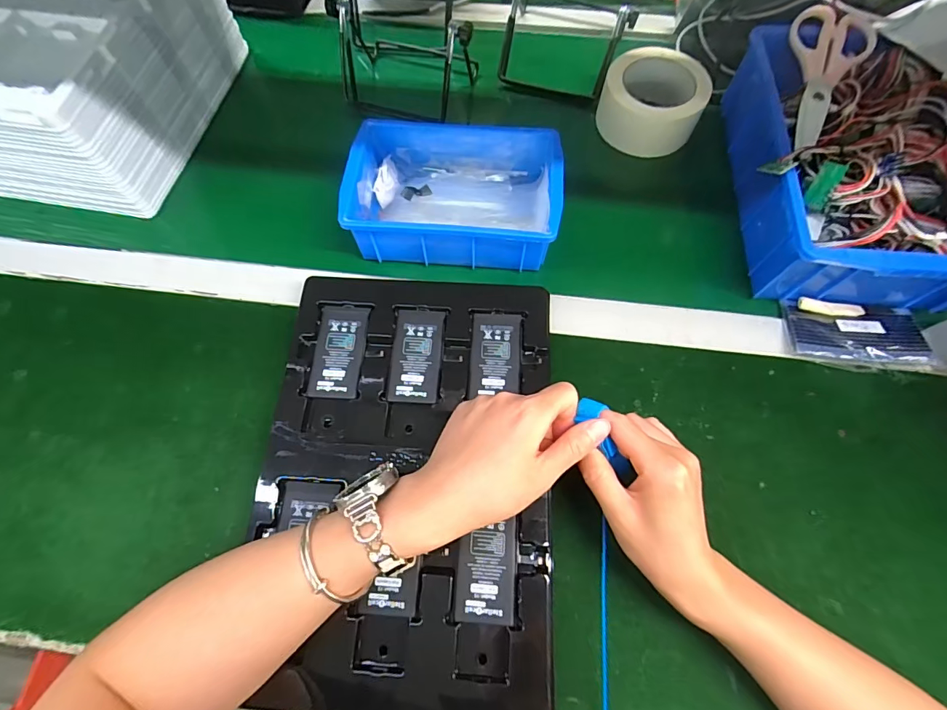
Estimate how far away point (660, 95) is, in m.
0.459
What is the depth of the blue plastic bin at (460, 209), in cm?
43.7
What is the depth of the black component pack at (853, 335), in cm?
39.3
